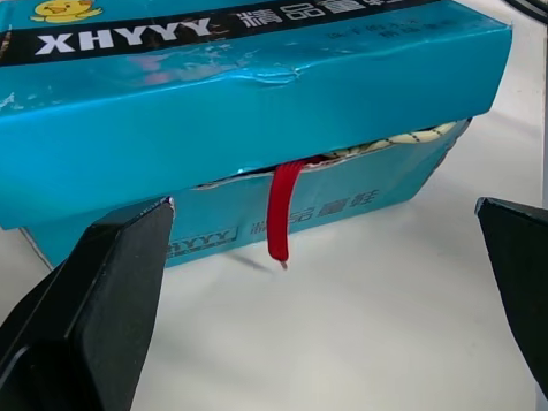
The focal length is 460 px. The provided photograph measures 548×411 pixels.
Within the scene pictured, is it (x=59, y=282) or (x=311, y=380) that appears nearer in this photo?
(x=59, y=282)

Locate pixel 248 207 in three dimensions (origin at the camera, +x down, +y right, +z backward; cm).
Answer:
(0.1, -1.1, -20.6)

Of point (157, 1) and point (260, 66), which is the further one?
point (157, 1)

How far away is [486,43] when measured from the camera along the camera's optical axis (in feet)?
0.560

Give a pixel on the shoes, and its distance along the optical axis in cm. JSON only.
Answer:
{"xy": [405, 139], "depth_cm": 19.3}

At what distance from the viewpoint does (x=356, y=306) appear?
234 mm

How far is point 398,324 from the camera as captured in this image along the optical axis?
23.1cm

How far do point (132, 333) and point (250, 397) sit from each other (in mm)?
147

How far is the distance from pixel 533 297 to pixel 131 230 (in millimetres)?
73

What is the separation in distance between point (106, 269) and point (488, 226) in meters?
0.080

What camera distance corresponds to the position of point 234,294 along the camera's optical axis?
23.3 centimetres

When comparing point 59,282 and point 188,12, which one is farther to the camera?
point 188,12

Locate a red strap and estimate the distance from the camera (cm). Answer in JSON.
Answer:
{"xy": [281, 213], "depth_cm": 19.5}

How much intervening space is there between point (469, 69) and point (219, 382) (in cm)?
17.3

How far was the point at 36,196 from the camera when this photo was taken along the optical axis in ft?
0.467

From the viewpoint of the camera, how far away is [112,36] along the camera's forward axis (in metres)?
0.171

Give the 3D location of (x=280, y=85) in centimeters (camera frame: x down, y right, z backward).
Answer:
(-4.0, 0.2, -15.2)

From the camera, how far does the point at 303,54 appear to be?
0.518 ft

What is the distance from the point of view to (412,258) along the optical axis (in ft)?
0.823
